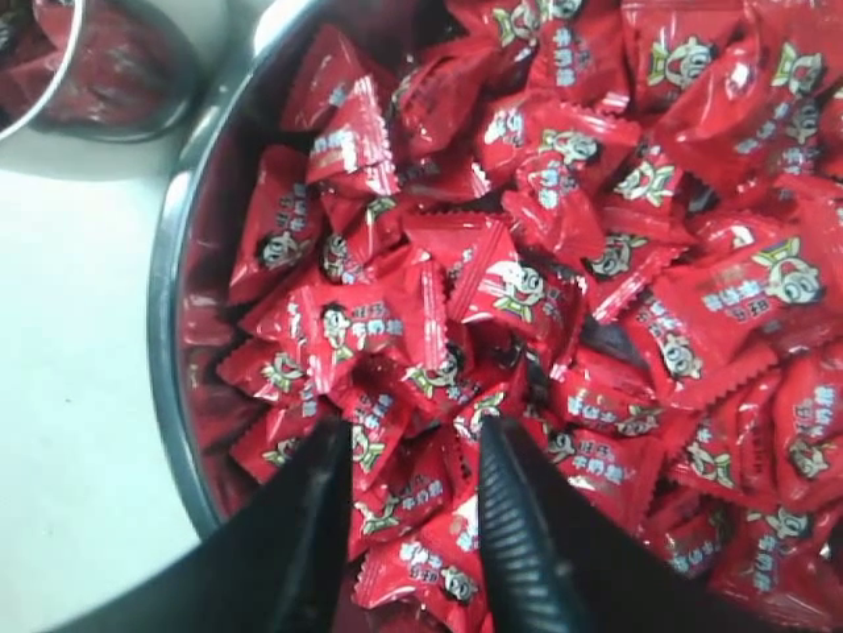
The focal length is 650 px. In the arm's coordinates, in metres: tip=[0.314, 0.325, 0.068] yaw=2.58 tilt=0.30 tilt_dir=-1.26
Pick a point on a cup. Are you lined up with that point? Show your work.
Cup: pixel (107, 81)
Where the gripper would land: (463, 372)
Offset right in the picture ≈ -0.071 m
Offset up in the picture ≈ 0.070 m
Picture right, in the arm's axes = (cos(yaw), sin(yaw)) = (cos(2.58), sin(2.58)) = (-0.846, 0.533)
Picture up, in the arm's axes = (-sin(yaw), cos(yaw)) = (-0.533, -0.846)
Move = offset right × picture right + offset up × picture up = -0.071 × (-0.846, 0.533) + 0.070 × (-0.533, -0.846) = (0.023, -0.097) m
New position = tip + move = (0.314, 0.325) + (0.023, -0.097) = (0.337, 0.228) m
Length of the move = √(0.023² + (-0.097)²) = 0.100 m
Lined up (within 0.02 m)? 0.100 ≥ 0.02, so no
